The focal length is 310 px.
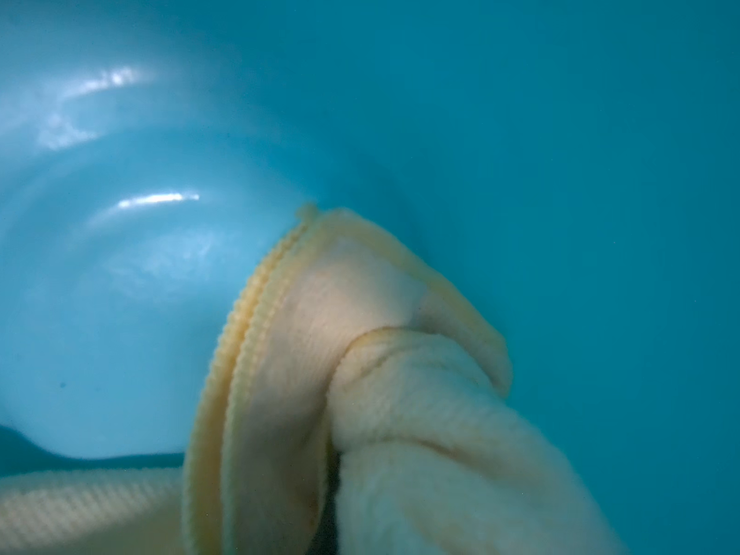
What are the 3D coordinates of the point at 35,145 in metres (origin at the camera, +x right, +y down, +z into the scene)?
(-0.066, -0.024, 0.059)

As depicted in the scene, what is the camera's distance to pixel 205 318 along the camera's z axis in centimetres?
7.9

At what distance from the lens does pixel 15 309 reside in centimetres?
7.0

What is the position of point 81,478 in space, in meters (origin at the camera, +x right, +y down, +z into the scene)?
(-0.078, 0.051, 0.082)

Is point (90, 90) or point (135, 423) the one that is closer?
point (90, 90)

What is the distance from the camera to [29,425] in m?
0.077

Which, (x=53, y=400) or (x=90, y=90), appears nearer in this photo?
(x=90, y=90)

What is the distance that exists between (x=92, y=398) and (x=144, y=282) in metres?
0.033

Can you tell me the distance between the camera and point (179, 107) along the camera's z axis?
63 millimetres

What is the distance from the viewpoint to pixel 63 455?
0.265ft

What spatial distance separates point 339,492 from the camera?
6.9 cm

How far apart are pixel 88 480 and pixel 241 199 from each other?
0.083m

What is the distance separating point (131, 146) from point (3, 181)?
0.079 feet

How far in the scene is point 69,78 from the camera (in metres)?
0.055

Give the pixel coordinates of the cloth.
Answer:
(397,384)

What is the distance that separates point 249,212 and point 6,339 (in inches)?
2.52

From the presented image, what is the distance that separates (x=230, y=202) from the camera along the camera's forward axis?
7.2 centimetres
